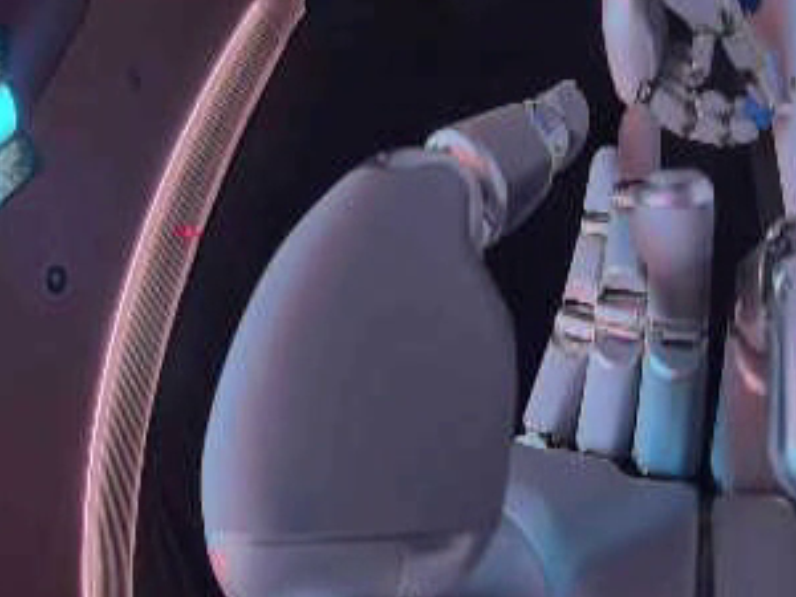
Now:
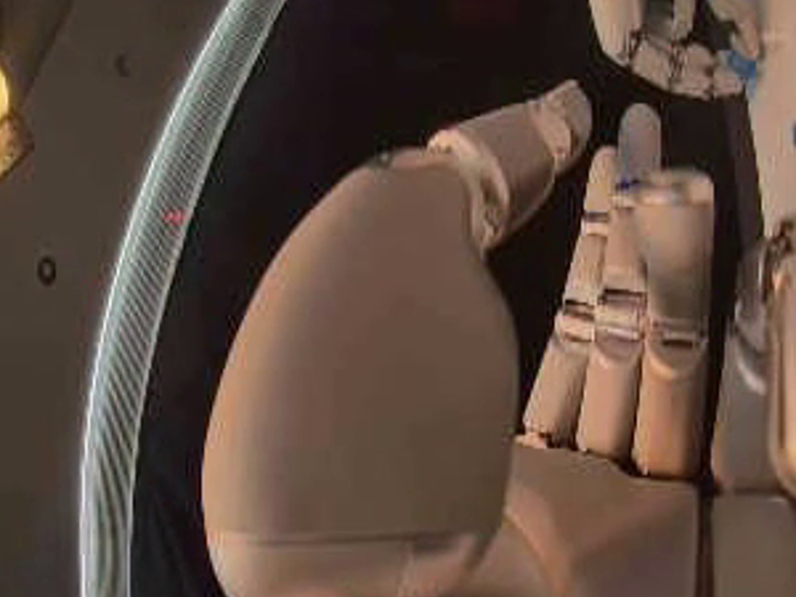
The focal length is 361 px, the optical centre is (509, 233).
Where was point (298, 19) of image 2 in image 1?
[312, 38]
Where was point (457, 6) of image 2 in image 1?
[472, 31]
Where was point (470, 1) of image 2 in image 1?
[485, 26]
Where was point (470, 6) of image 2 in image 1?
[485, 31]
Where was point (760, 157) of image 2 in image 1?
[786, 207]
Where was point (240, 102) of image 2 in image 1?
[252, 118]
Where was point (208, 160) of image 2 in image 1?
[219, 175]
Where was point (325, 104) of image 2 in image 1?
[337, 126]
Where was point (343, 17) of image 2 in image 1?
[357, 38]
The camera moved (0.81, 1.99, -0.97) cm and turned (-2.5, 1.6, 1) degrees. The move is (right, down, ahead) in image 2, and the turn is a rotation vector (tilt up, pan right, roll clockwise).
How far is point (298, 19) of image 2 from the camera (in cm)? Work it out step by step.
In image 1: (312, 38)
Lens distortion: too large to triangulate
Depth by eye ≈ 126.7 cm
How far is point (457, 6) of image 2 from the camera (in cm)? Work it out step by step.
In image 1: (472, 31)
Lens distortion: too large to triangulate
Depth by eye ≈ 98.8 cm
